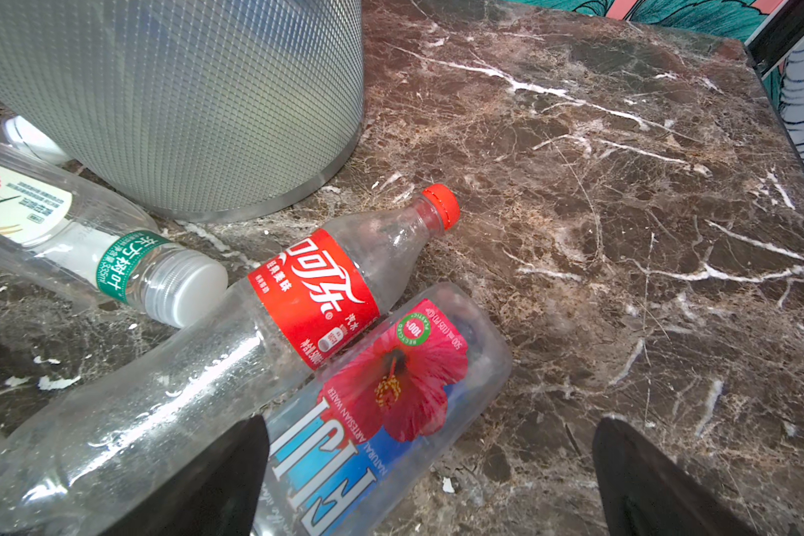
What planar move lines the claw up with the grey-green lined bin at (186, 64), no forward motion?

Left 0.110 meters and up 0.087 meters.

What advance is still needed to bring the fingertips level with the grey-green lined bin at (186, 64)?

Approx. 0.116 meters.

